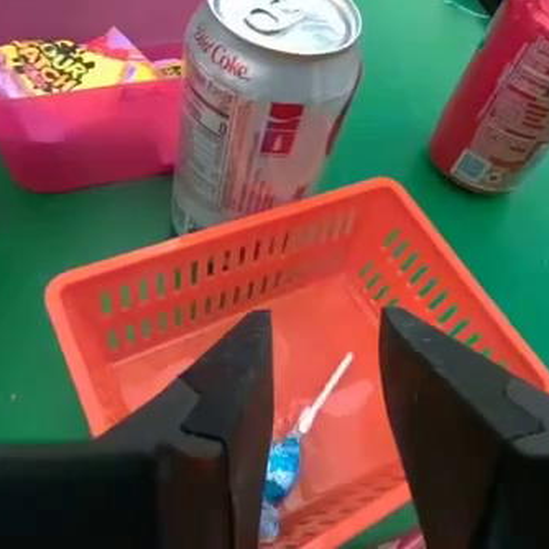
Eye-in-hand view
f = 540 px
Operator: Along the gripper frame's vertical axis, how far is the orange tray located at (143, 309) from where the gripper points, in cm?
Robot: Go 3.8 centimetres down.
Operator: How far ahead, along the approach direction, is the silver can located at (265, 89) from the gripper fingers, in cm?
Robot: 8.5 centimetres forward.
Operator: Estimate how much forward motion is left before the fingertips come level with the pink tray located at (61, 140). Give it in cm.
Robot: Close to 14.2 centimetres.
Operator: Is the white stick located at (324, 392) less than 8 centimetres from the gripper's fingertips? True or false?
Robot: False
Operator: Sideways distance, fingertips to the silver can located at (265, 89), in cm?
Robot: 1.1 centimetres left, approximately.
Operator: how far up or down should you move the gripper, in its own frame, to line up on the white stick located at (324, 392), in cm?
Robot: The gripper should go 8.2 centimetres down.
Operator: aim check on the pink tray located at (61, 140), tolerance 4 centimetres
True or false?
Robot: False
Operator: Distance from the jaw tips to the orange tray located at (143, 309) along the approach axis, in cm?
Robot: That'd be 9.0 centimetres.
